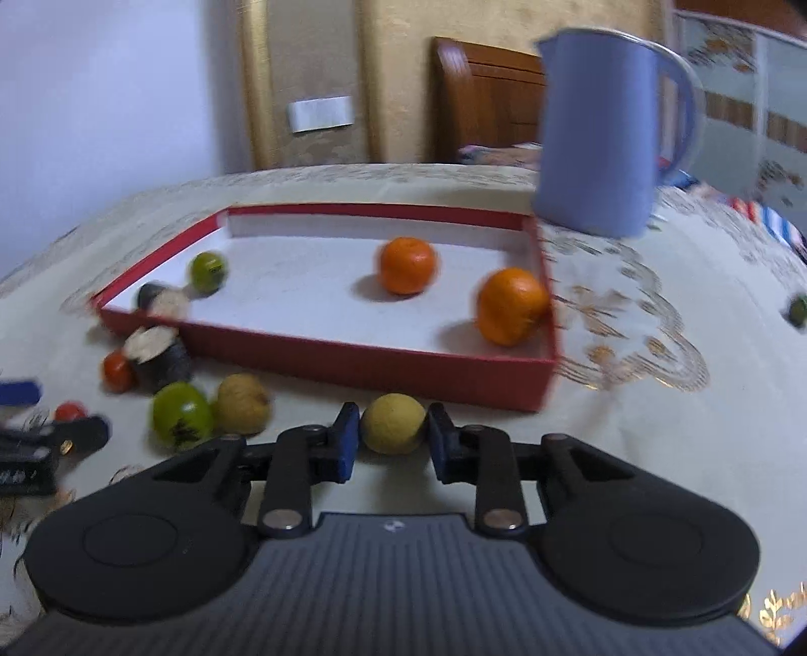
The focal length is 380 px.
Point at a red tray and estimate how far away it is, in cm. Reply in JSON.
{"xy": [363, 360], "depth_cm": 17.3}
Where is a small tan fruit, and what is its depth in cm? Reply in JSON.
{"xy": [394, 423], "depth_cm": 13.3}
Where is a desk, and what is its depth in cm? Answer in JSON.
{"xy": [656, 454], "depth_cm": 13.7}
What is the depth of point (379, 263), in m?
0.257
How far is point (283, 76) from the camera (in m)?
0.837
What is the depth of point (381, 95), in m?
1.000
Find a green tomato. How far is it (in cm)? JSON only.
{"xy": [208, 272], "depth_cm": 26.9}
